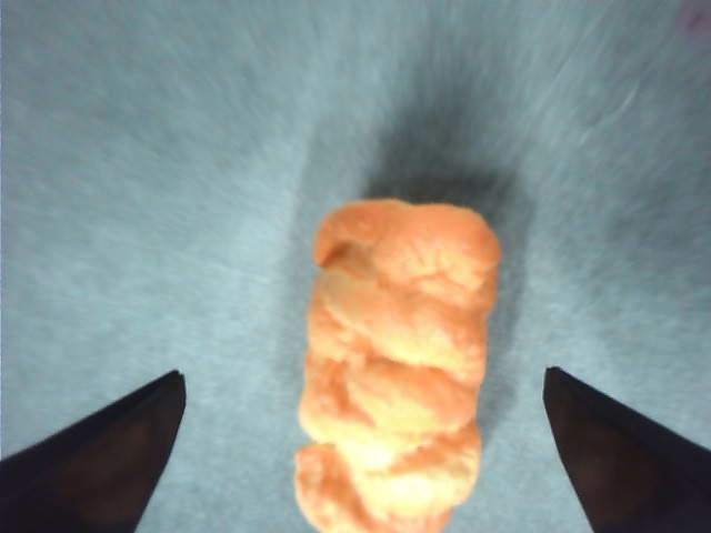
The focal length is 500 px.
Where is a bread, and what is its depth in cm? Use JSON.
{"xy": [403, 300], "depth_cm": 13.8}
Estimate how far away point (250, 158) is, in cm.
17.6
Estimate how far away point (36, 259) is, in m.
0.199
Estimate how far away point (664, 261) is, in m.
0.156
